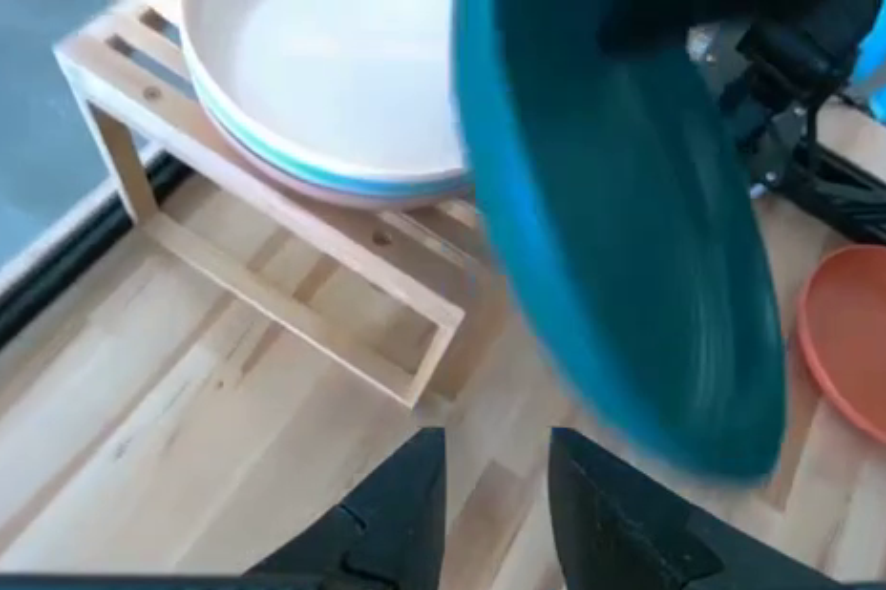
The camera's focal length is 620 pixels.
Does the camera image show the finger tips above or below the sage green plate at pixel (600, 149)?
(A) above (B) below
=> (B)
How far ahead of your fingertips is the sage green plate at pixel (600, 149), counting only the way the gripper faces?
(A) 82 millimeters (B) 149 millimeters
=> (B)
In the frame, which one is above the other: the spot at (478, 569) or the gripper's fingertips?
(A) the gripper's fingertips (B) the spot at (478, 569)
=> (A)
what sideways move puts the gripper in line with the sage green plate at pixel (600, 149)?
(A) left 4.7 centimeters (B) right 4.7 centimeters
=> (B)
